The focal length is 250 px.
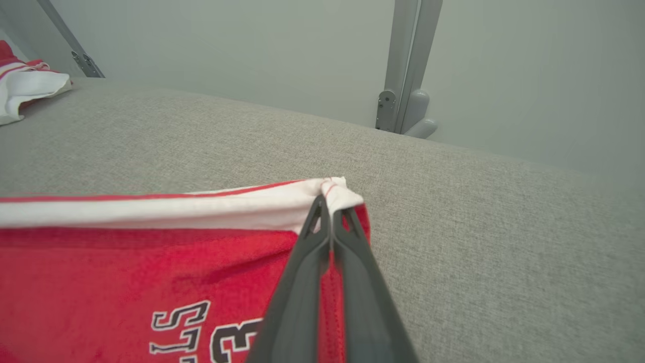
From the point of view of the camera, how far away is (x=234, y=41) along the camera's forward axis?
49.8cm

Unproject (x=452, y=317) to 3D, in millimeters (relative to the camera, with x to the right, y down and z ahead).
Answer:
(66, 69, 123)

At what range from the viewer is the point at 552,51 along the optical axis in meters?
0.327

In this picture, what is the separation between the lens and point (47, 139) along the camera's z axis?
0.238m

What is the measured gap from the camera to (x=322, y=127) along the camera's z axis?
232 millimetres

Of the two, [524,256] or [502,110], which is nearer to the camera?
[524,256]

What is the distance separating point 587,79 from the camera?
33.1 centimetres

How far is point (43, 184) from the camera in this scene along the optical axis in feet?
0.639

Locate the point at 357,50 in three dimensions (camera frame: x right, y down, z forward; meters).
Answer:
(0.063, -0.223, 0.424)

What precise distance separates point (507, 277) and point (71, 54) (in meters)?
1.086

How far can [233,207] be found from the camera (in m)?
0.144

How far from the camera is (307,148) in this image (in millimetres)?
210

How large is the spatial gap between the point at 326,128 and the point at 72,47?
35.63 inches

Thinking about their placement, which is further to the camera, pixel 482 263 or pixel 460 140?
pixel 460 140

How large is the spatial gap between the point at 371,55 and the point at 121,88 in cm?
37.1

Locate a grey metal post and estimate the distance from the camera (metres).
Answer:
[402,65], 0.413 metres

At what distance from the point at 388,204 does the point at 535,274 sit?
9.0 centimetres

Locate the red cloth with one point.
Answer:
[126,273]

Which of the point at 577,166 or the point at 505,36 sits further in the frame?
the point at 577,166
